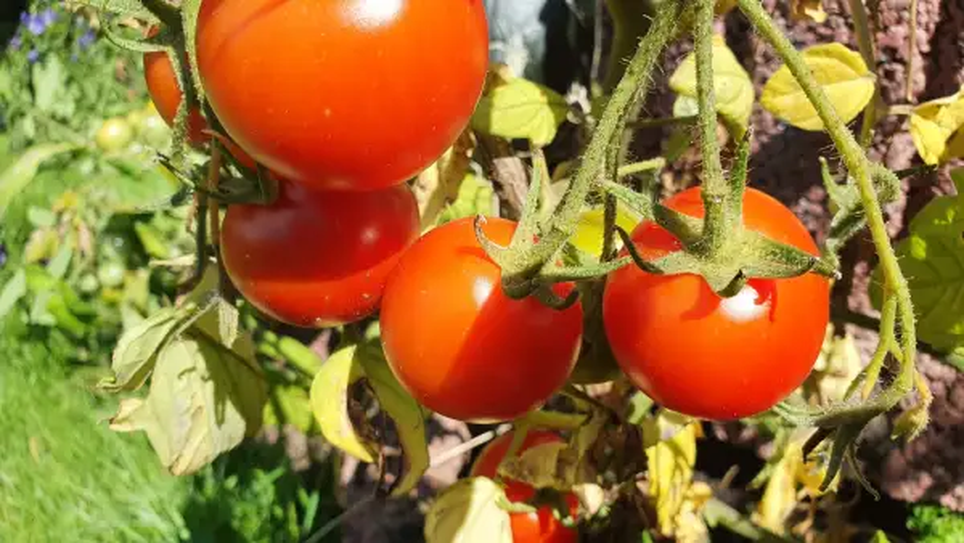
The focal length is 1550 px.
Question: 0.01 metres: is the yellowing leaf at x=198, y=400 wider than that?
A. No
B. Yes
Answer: B

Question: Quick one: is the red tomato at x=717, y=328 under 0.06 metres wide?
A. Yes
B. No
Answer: A

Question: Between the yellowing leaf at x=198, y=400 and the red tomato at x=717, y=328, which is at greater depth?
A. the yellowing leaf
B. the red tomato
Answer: A

